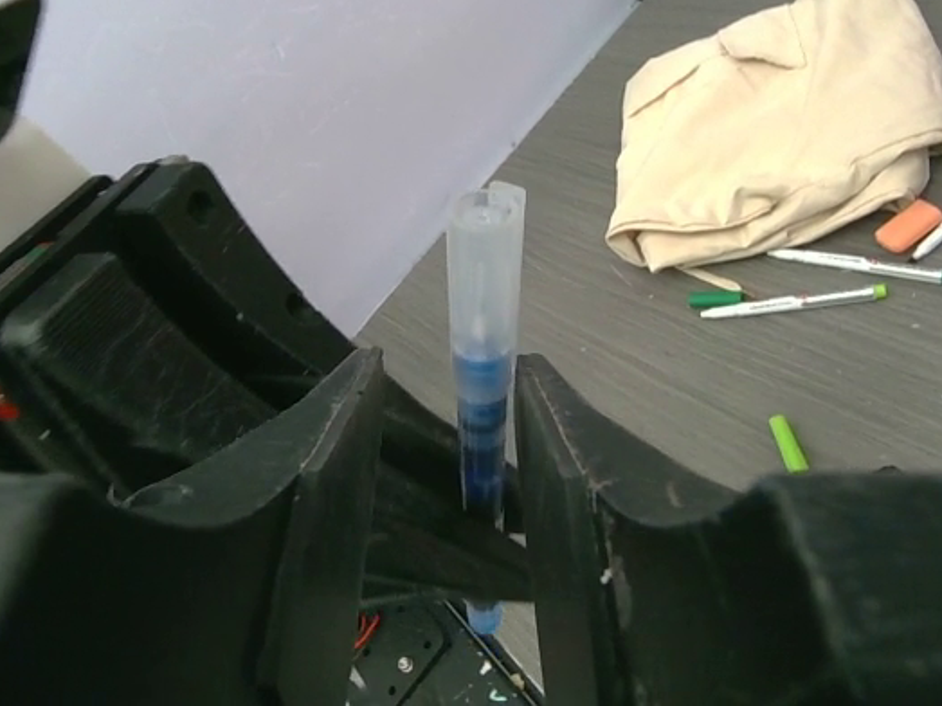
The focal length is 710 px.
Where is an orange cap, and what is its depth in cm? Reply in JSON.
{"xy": [912, 224], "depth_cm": 49.2}
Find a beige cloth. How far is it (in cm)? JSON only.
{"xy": [773, 130], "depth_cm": 58.3}
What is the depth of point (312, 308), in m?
0.172
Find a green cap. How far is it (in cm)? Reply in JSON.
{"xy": [701, 299], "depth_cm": 56.2}
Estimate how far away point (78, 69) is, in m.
0.627
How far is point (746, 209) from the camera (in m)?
0.550
